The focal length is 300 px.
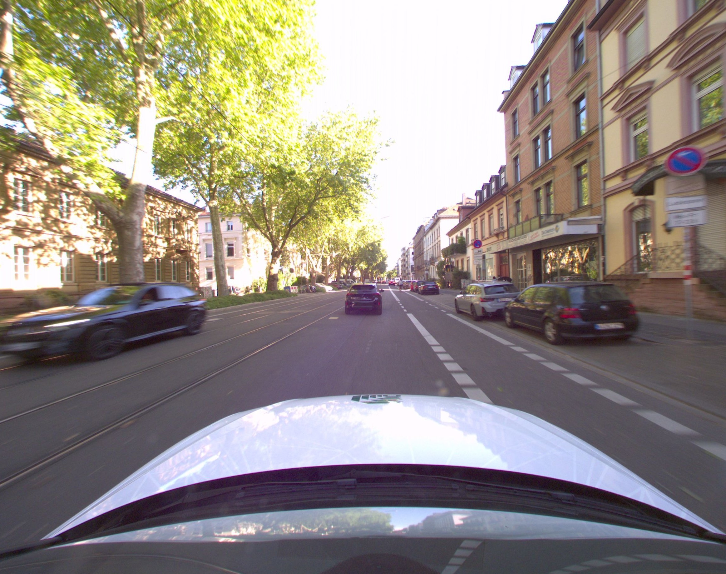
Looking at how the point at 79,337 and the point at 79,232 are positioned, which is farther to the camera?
the point at 79,232

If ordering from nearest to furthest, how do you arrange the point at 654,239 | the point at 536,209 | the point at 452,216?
the point at 654,239 < the point at 536,209 < the point at 452,216

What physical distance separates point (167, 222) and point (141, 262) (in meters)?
19.5

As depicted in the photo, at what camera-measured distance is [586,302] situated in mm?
6401

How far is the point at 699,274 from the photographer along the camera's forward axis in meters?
8.26

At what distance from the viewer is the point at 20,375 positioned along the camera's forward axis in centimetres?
534

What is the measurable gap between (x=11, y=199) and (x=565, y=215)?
3253cm

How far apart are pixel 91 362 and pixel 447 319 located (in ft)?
33.4

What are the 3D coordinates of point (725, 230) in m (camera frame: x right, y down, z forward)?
(10.60, -1.64, 8.47)

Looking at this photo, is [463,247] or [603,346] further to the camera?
[463,247]

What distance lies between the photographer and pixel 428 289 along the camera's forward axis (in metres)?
29.9

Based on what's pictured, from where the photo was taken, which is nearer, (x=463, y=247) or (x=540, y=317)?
(x=540, y=317)

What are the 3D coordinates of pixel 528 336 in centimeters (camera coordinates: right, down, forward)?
(438, 129, 790)

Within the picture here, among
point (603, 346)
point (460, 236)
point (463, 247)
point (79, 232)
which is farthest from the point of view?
point (460, 236)

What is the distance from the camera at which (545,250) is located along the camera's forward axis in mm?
18124

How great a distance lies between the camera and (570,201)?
51.0 feet

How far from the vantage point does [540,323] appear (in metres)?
7.34

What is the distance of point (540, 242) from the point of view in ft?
61.7

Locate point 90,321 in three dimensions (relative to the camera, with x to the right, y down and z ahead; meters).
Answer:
(-5.91, 0.73, 6.79)

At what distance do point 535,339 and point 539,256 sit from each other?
48.0 feet

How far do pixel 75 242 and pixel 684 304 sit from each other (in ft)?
110

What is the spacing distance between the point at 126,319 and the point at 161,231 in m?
28.1

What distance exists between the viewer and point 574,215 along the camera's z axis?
50.0 feet
